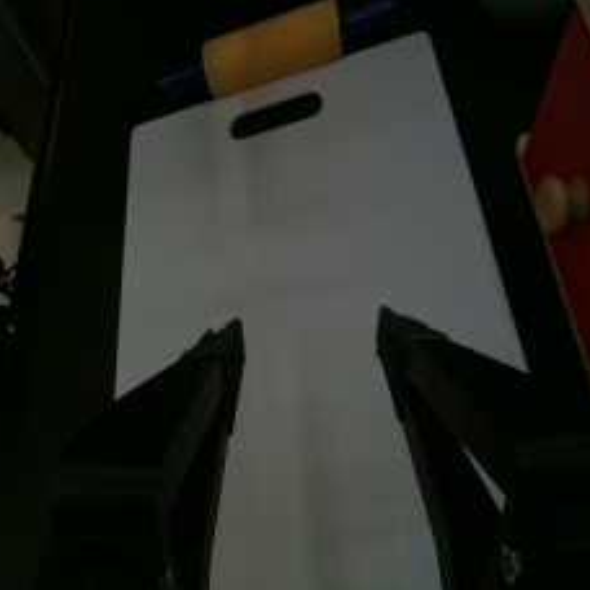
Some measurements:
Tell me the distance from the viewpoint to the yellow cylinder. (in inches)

12.5 inches

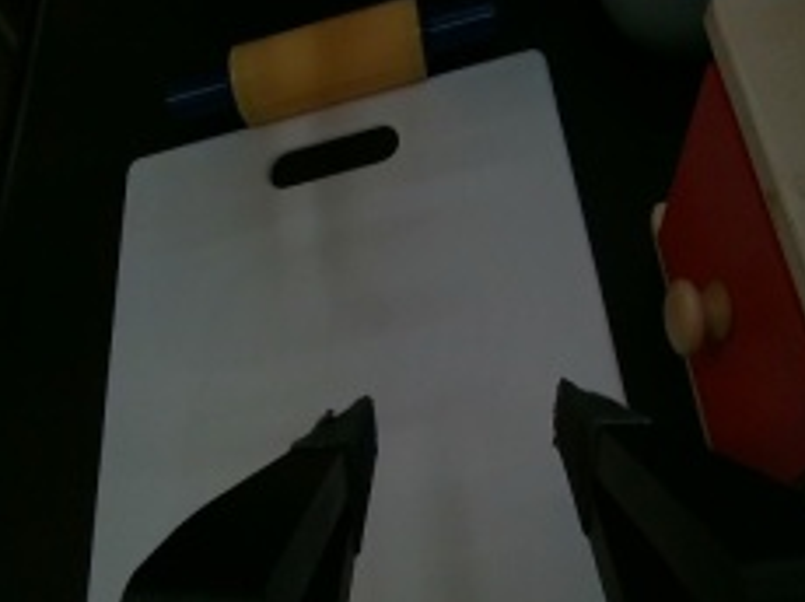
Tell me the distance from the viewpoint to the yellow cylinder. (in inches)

12.1 inches

